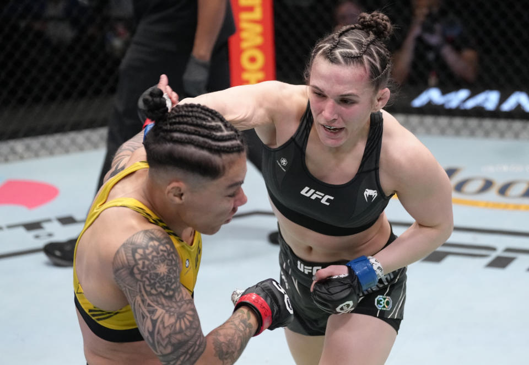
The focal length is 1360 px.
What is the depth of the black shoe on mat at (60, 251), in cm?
608.6
